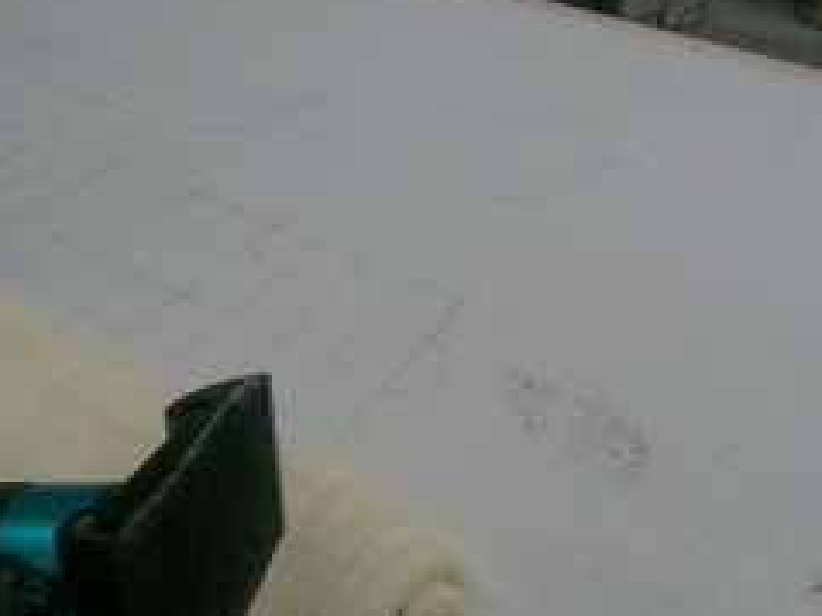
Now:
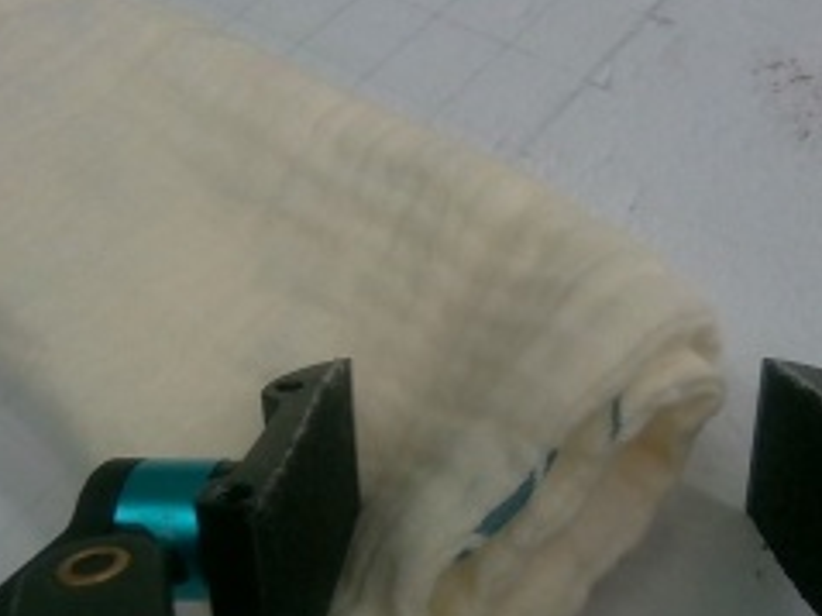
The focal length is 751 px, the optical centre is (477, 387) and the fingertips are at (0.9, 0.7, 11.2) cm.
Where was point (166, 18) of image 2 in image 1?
[83, 354]
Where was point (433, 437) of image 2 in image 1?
out of view
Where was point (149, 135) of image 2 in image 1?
[58, 444]
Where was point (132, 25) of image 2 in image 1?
[56, 358]
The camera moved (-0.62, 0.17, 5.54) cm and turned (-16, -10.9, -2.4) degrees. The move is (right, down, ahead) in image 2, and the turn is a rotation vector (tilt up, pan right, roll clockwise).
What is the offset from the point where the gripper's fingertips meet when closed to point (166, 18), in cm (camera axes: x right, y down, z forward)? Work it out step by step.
Same point in image 1: (83, 354)
Lens distortion: small
Corrected for the turn = (83, 354) rotated by (16, 10.9, 2.4) degrees = (242, 133)
Shift in y = 133 - 18 = 115 px
Pixels from centre = 133 - 387 = -254 px
Depth = (focal length × move down - pixels from centre × move ahead) / shift = (751 × 0.17 - (-254) × 5.54) / 115 = (127.67 - (-1407.16)) / 115 = 1534.83 / 115 = 13.3 cm
Right of the camera = (x - centre x) × depth / focal length = (166 - 477) × 13.3 / 751 = -5.5 cm
Down from the camera = (y - centre y) × depth / focal length = (18 - 387) × 13.3 / 751 = -6.5 cm
From the fingertips = (right, down, depth) - fingertips = (-5.5, -6.5, 13.3) - (0.9, 0.7, 11.2) = (-6.4, -7.2, 2.1) cm
Is that point where the fingertips would close? no
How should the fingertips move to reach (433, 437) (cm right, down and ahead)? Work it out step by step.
Same point in image 1: out of view, so can't triangulate
Depth by eye ≈ 8.4 cm
Right of the camera = (x - centre x) × depth / focal length = (433 - 477) × 8.4 / 751 = -0.5 cm
Down from the camera = (y - centre y) × depth / focal length = (437 - 387) × 8.4 / 751 = 0.6 cm
From the fingertips = (right, down, depth) - fingertips = (-0.5, 0.6, 8.4) - (0.9, 0.7, 11.2) = (-1.4, -0.1, -2.8) cm
Is that point where the fingertips would close? maybe
